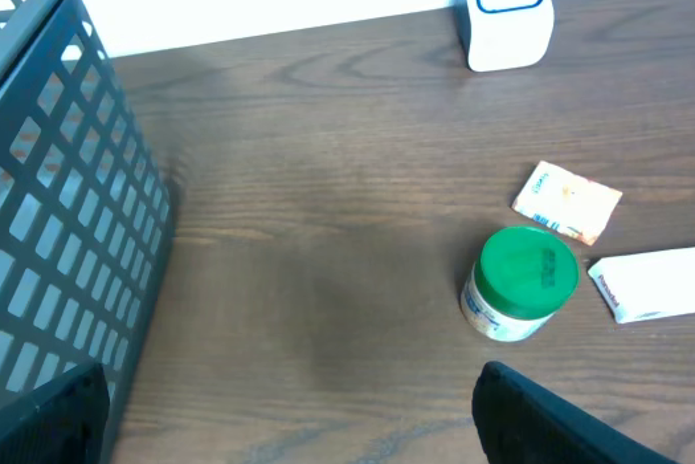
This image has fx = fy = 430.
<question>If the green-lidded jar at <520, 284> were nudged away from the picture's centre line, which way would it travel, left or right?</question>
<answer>right</answer>
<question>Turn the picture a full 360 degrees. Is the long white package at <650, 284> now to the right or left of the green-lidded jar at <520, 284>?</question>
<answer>right</answer>
